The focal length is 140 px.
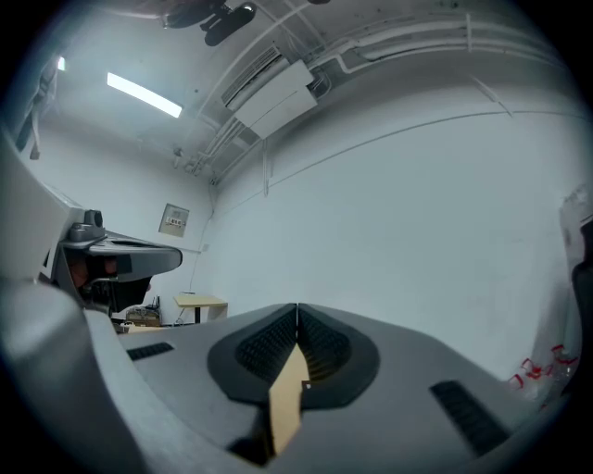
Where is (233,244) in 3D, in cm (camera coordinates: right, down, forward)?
(-75.6, 10.0, 153.0)

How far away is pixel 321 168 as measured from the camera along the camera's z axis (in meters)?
1.033

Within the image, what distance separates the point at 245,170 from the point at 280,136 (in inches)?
27.41

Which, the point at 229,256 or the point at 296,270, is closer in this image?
the point at 296,270

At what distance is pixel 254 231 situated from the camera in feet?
4.363

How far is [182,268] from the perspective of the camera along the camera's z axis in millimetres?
1749

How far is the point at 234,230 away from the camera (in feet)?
5.176

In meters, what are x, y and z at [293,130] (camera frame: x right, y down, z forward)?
(-0.061, -1.253, 1.433)

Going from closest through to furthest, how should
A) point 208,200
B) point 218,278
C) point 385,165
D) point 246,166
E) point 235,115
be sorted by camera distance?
point 385,165 < point 235,115 < point 218,278 < point 246,166 < point 208,200

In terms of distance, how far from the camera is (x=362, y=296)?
0.662m

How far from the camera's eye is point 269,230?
120.7 cm

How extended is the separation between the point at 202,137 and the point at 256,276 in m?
2.046

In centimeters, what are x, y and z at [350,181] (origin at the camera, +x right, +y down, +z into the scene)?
(34.5, -35.9, 85.8)

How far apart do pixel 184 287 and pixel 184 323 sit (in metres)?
0.566

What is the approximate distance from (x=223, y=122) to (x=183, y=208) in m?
1.439

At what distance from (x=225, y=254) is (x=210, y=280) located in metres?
0.524

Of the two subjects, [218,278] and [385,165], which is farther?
[218,278]

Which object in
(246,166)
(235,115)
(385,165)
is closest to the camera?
(385,165)

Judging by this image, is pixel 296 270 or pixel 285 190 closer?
pixel 296 270

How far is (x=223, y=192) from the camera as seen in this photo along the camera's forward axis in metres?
2.153

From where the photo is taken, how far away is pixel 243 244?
139.7 cm

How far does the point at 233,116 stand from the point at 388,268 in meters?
2.107

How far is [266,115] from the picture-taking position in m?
1.148
